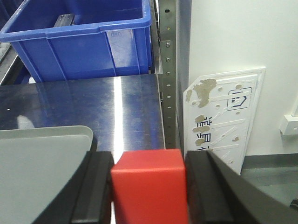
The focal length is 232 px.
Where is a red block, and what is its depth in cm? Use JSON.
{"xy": [148, 175], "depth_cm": 9.8}
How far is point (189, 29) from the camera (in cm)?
76.0
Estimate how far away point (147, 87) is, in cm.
53.7
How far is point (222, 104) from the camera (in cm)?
91.1
